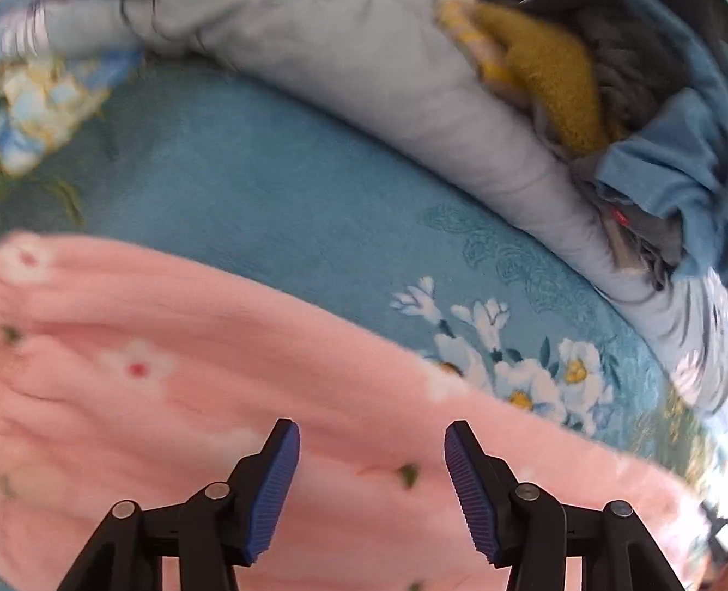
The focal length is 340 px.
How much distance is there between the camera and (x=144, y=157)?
0.548 ft

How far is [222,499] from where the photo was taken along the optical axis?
0.07 m

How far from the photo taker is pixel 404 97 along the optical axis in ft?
0.60

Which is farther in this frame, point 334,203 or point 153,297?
point 334,203

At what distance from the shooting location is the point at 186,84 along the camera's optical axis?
0.622 feet

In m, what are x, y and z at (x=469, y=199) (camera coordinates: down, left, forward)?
(-0.074, -0.078, 0.236)

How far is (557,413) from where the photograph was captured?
0.21 metres

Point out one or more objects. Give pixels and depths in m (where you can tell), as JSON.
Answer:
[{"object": "pink garment", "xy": [211, 391]}, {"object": "rolled grey quilt", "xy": [418, 75], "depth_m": 0.182}, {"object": "teal floral bedspread", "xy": [254, 189], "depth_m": 0.184}]

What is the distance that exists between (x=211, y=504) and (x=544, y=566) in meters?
0.08

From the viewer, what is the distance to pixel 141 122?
172 millimetres

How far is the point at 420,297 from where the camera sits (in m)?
0.20

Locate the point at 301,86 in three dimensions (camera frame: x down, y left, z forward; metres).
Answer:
(-0.137, 0.040, 0.185)

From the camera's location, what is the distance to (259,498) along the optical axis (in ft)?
0.22

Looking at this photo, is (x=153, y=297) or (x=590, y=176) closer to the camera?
(x=153, y=297)

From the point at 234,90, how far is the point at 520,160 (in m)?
0.21

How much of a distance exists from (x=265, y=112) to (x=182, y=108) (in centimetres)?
6.1

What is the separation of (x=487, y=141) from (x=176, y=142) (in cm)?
20.3

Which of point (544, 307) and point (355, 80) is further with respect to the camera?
point (544, 307)
